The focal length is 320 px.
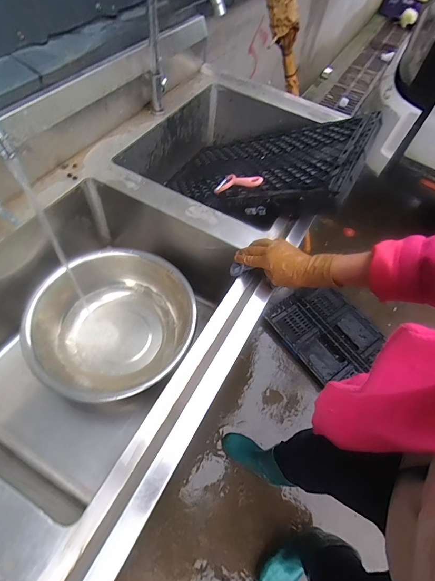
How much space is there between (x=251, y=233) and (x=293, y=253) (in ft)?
0.44

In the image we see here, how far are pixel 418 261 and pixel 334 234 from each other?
56.20 inches

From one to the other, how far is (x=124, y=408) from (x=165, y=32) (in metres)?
0.99

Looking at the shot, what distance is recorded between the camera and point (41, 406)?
0.66m

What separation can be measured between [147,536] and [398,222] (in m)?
1.62

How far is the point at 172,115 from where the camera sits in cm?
87.9

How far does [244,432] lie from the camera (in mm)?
1171

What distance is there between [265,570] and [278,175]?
3.527 feet

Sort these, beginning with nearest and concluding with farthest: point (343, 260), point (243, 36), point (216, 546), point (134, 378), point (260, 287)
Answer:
point (343, 260) → point (260, 287) → point (134, 378) → point (216, 546) → point (243, 36)

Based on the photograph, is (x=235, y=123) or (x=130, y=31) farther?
(x=235, y=123)

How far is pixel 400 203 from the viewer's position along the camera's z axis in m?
1.43

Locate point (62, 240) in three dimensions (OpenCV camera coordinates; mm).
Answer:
(-357, -115, 740)

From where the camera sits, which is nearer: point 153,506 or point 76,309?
point 76,309

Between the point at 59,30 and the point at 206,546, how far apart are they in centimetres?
138.0

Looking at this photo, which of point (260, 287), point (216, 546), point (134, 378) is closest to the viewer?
point (260, 287)

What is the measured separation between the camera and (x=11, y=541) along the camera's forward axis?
1.192ft

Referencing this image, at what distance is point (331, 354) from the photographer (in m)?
1.34

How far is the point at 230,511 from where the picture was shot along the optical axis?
40.14 inches

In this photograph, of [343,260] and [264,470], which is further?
[264,470]

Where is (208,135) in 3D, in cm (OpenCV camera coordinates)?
(-3.1, -52.3, 108.4)

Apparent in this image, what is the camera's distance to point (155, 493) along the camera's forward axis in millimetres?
1002

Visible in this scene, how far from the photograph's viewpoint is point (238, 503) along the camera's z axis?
1.03 m

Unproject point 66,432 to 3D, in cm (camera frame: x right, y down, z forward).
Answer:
(-30.7, 28.8, 65.2)
